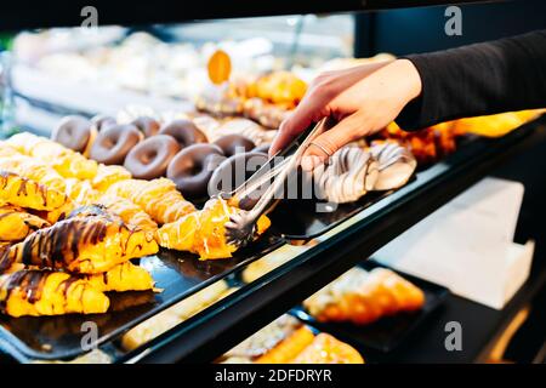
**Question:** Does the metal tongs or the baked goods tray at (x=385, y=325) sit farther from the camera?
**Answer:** The baked goods tray is the farther one.

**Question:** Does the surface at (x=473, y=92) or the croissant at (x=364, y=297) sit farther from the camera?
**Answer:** The croissant at (x=364, y=297) is the farther one.

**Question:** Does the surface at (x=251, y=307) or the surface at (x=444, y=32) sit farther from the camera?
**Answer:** The surface at (x=444, y=32) is the farther one.

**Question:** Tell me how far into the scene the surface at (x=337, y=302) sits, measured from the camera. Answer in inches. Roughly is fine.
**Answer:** The surface at (x=337, y=302) sits about 45 in away.

